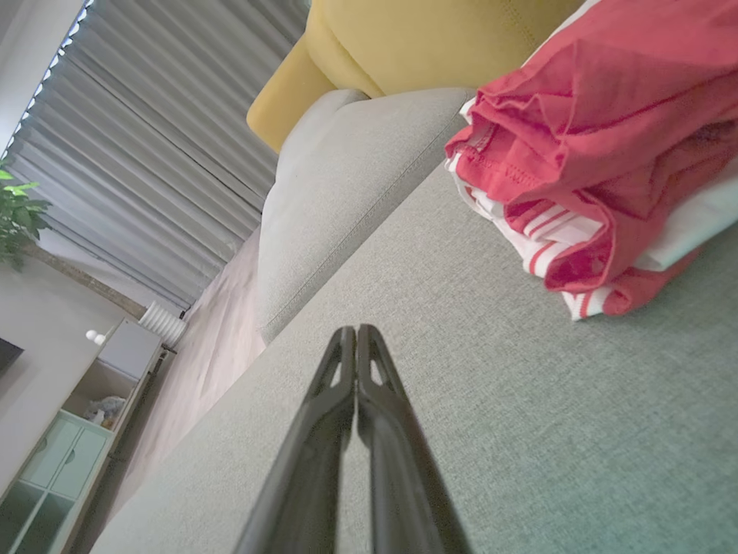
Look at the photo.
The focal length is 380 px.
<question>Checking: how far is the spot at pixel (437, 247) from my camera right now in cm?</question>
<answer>roughly 27.9 cm</answer>
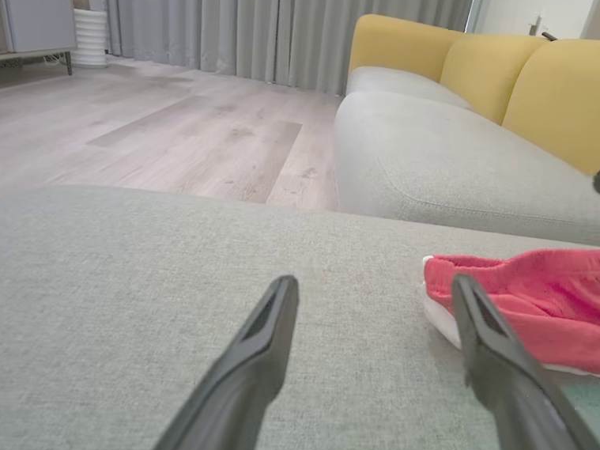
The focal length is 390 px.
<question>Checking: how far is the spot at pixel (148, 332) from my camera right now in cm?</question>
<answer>roughly 22.7 cm</answer>
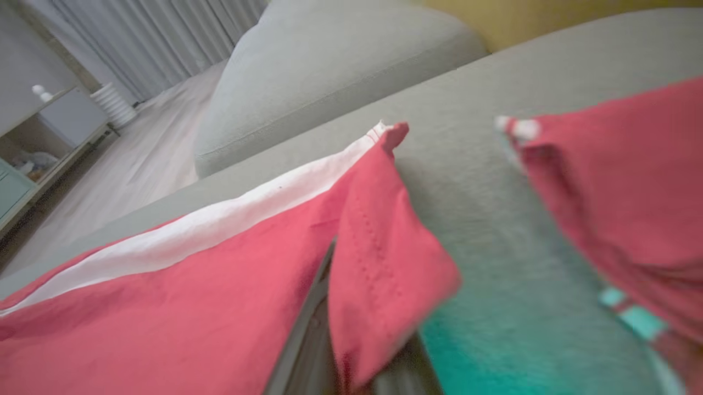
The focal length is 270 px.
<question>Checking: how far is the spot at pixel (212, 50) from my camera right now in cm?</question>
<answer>roughly 299.8 cm</answer>
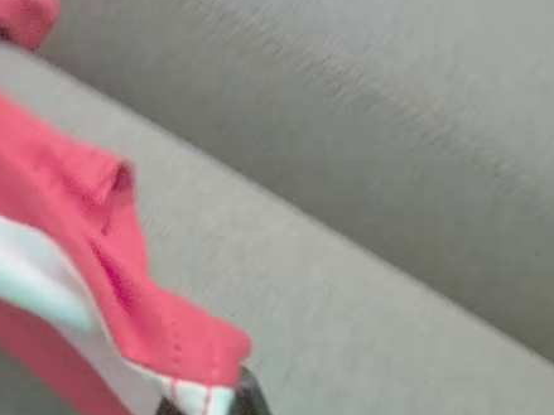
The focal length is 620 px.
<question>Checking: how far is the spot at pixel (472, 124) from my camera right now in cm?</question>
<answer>roughly 37.3 cm</answer>
